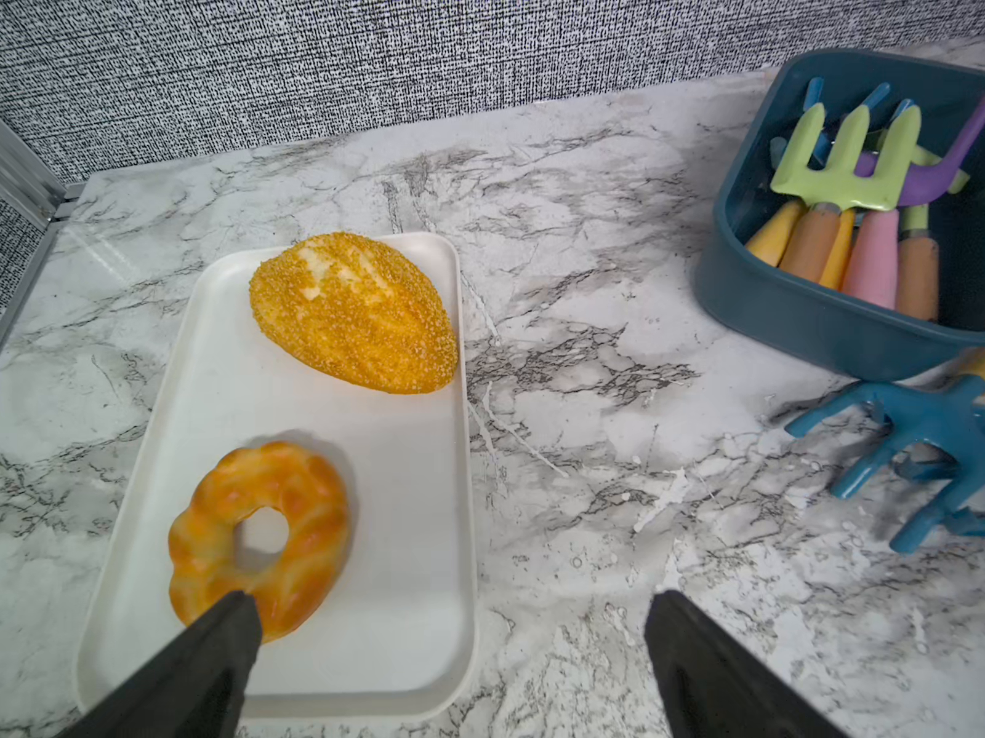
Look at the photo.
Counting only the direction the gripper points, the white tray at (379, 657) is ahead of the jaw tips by 6.8 centimeters.
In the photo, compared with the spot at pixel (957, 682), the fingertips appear higher.
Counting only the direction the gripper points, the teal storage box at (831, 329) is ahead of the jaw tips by 15.8 centimeters.
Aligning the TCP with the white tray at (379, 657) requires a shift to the left.
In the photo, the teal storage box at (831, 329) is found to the right of the gripper.
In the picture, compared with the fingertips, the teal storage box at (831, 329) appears higher.
